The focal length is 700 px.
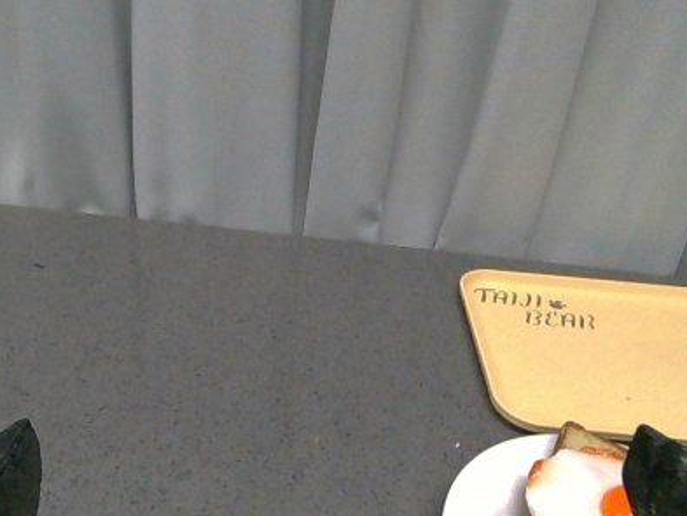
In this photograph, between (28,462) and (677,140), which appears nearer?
(28,462)

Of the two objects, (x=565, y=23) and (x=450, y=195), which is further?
(x=450, y=195)

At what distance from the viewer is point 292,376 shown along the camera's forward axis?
1.785 ft

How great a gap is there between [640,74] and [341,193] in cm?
29.0

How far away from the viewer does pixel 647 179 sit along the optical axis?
0.721 metres

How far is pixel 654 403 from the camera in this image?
0.572m

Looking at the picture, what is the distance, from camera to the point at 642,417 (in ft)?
1.815

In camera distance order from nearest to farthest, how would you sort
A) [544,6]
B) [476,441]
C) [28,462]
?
1. [28,462]
2. [476,441]
3. [544,6]

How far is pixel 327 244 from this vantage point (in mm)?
749

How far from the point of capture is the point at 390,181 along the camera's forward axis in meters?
0.727

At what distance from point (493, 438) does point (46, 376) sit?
1.103 feet

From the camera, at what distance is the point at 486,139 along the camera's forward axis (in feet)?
2.252

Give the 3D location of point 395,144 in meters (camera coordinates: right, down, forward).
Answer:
(0.050, -0.110, 0.709)

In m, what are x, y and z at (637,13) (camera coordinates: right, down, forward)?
(0.251, -0.209, 0.651)

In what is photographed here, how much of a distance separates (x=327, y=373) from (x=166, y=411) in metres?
0.133

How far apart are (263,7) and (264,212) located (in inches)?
8.07

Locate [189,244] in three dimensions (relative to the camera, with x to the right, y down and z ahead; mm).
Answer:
(-160, -14, 717)

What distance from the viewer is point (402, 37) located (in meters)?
0.654

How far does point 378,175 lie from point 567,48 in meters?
0.201

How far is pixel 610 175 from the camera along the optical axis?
2.361 feet

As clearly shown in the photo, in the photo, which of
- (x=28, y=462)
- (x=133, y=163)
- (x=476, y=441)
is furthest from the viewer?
(x=133, y=163)

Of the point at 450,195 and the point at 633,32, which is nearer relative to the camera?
the point at 633,32

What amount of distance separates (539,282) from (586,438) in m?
0.317
